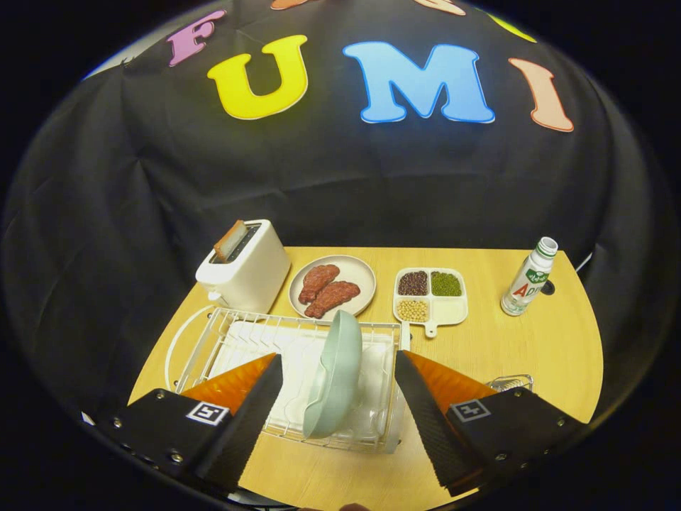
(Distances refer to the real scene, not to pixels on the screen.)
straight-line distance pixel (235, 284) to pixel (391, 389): 0.35 m
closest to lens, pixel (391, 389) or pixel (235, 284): pixel (391, 389)
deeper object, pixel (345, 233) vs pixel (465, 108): pixel (345, 233)
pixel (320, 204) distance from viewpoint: 0.66 m
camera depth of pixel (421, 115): 0.44 m
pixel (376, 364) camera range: 0.34 m
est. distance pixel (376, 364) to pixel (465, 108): 0.67 m
